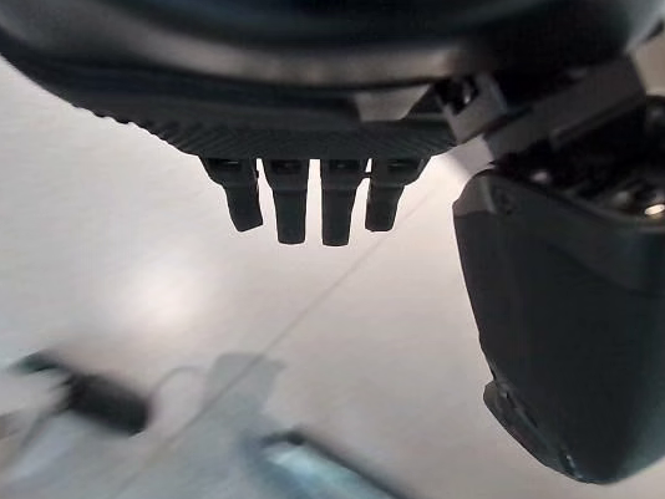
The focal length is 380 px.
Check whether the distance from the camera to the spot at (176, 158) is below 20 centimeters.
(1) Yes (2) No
(2)
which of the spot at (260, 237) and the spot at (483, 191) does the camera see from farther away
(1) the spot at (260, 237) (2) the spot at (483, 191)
(1)
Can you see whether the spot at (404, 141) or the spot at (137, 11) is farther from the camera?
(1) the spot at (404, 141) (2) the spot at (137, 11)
(1)
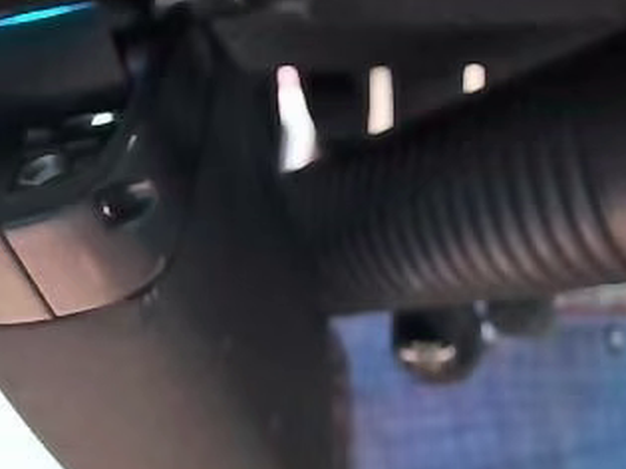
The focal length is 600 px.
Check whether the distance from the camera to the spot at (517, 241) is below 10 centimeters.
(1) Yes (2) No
(1)
